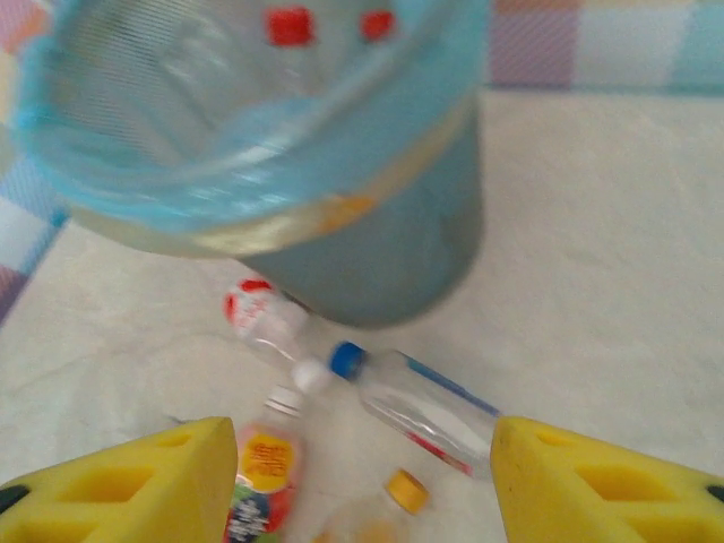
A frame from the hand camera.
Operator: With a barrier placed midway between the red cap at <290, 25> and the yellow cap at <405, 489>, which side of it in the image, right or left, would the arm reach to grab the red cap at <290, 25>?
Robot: left
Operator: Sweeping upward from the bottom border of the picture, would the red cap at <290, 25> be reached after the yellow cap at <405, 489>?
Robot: yes
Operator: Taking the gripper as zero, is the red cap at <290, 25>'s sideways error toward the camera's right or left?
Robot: left
